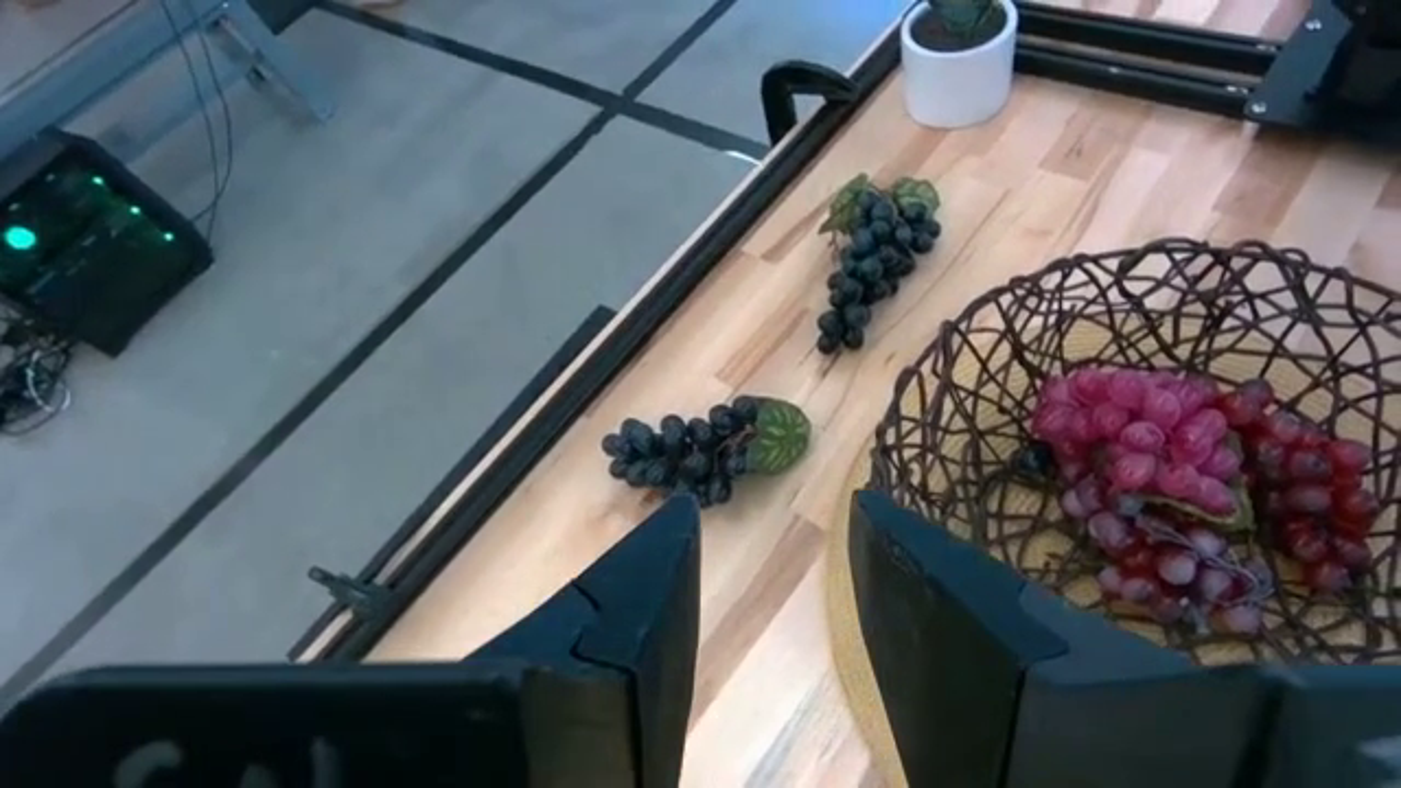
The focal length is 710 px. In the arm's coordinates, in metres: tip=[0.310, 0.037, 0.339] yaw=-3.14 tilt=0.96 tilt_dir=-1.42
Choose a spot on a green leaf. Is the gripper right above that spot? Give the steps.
Green leaf: at (780, 438)
Spot straight below the gripper: (862, 779)
Gap right in the picture: about -0.029 m
Gap up in the picture: about 0.202 m
Picture right, in the arm's axes = (cos(yaw), sin(yaw)) = (cos(-3.14), sin(-3.14)) = (-1.000, -0.002)
Picture up, in the arm's axes = (-sin(yaw), cos(yaw)) = (0.002, -1.000)
Move = gap right * picture right + gap up * picture up = -0.029 * (-1.000, -0.002) + 0.202 * (0.002, -1.000) = (0.029, -0.202) m
Goal = tip + move = (0.310, 0.037) + (0.029, -0.202) = (0.339, -0.165) m
Length of the move = sqrt(0.029^2 + (-0.202)^2) = 0.204 m
Lined up (within 0.02 m)? 0.204 >= 0.02, so no
